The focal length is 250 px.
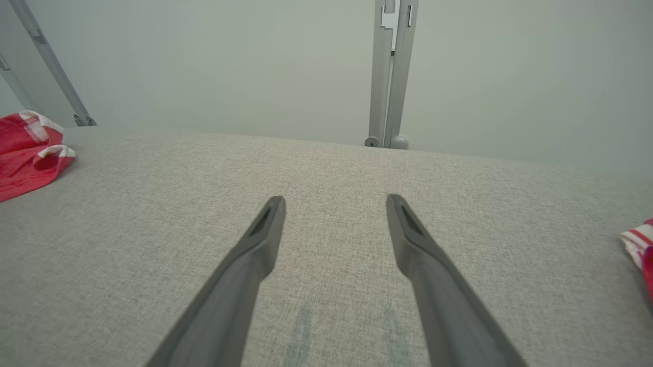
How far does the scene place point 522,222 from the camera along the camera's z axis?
203 millimetres

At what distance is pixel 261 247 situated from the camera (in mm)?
80

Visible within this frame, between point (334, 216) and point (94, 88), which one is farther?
point (94, 88)

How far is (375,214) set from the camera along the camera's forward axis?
0.213m

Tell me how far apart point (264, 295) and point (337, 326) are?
50mm

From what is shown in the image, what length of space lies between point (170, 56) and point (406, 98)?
0.604 m

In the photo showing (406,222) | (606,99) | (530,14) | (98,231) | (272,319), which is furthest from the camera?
(606,99)

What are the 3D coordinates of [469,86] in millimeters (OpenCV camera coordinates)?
(291, -194, 507)

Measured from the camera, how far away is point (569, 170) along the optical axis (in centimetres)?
27.5

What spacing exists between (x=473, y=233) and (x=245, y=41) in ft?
1.958

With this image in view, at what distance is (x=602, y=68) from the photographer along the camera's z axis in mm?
423

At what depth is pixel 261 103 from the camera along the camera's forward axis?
2.124 feet

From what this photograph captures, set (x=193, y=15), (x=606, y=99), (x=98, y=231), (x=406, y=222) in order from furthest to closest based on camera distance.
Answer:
(x=193, y=15), (x=606, y=99), (x=98, y=231), (x=406, y=222)

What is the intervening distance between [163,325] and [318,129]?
55.2 centimetres

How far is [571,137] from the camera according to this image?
503mm

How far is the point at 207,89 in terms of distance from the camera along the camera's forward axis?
667 mm

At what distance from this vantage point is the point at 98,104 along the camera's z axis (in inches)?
31.84

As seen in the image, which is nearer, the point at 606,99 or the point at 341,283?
the point at 341,283

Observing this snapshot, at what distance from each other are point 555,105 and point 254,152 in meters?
0.578

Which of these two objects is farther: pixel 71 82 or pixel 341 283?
pixel 71 82

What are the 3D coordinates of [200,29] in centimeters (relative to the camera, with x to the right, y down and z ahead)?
(-29.4, -35.6, 57.7)

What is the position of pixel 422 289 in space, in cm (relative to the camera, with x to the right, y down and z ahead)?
(2.8, 3.1, 7.2)

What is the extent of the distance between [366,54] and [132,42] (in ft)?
2.020
